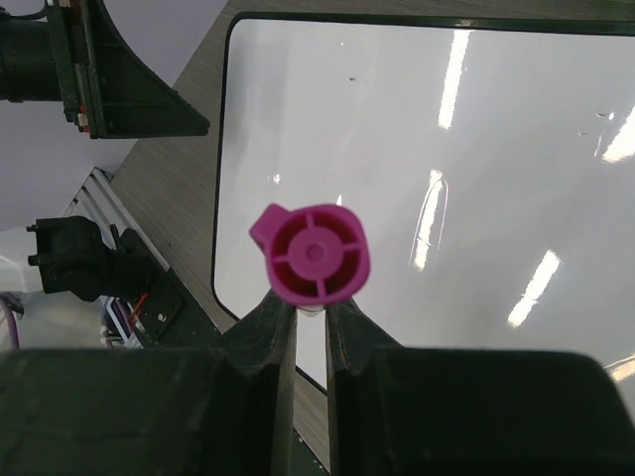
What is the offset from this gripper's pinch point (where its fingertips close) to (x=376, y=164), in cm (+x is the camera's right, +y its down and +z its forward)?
(4.1, -6.7, 10.8)

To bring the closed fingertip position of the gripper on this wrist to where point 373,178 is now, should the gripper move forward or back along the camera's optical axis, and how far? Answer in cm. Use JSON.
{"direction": "forward", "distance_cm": 11.2}

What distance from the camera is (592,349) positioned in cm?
20.4

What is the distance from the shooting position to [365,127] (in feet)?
0.84

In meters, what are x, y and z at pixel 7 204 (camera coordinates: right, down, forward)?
(-0.551, -0.058, 0.680)

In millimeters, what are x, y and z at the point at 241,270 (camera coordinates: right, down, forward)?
(-79, 34, 401)

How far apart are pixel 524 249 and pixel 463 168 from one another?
5.7cm

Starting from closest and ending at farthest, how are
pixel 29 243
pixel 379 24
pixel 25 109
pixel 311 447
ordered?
pixel 379 24
pixel 311 447
pixel 29 243
pixel 25 109

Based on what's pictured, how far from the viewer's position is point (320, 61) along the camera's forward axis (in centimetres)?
27.2

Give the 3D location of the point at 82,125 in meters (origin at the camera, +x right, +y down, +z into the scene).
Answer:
(-0.177, -0.084, 0.288)

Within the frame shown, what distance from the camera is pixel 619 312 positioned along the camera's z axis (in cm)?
19.8

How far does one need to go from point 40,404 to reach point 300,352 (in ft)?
1.11

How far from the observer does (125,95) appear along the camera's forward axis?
28.2 cm

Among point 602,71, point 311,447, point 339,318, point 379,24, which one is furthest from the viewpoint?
point 311,447

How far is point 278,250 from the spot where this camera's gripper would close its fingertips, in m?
0.08

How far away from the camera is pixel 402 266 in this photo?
0.26 meters

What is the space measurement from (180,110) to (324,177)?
0.418 ft

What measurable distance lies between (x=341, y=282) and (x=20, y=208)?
2.729 feet

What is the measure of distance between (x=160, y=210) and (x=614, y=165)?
55.9cm

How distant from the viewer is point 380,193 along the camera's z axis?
0.26 metres

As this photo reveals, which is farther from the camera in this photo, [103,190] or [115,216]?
[103,190]

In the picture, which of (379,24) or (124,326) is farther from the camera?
(124,326)

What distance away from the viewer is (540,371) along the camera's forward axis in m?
0.03

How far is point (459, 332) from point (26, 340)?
0.78 m

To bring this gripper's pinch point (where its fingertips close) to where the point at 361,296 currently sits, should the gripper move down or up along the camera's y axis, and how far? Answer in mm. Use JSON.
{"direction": "down", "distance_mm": 26}

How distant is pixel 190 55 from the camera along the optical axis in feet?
2.41

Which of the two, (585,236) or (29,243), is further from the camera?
(29,243)
